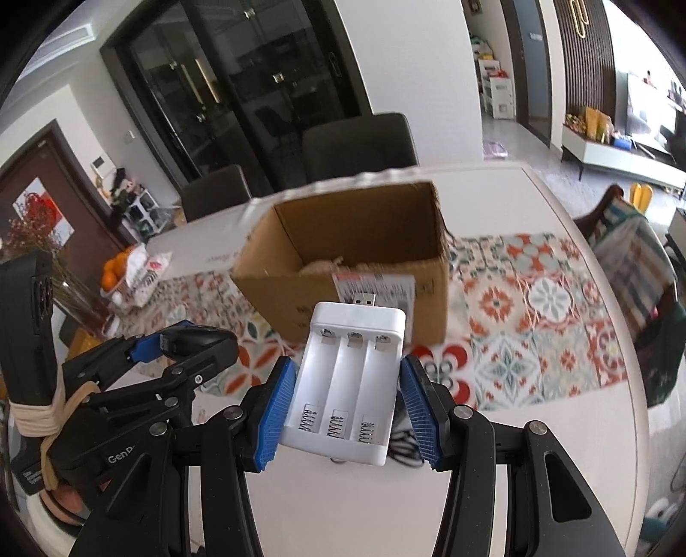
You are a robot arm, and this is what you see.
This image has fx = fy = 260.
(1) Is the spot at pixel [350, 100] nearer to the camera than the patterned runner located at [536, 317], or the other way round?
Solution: Closer: the patterned runner located at [536, 317]
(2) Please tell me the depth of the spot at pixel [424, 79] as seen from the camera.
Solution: It's 971 mm away.
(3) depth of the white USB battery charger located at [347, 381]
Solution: Roughly 117 mm.
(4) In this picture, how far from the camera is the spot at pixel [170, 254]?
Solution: Roughly 707 mm.
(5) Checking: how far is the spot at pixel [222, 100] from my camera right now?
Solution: About 1231 mm from the camera.
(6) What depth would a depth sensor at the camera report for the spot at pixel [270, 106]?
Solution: The depth is 1271 mm.
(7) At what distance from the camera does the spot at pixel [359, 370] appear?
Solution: Maybe 119 mm.
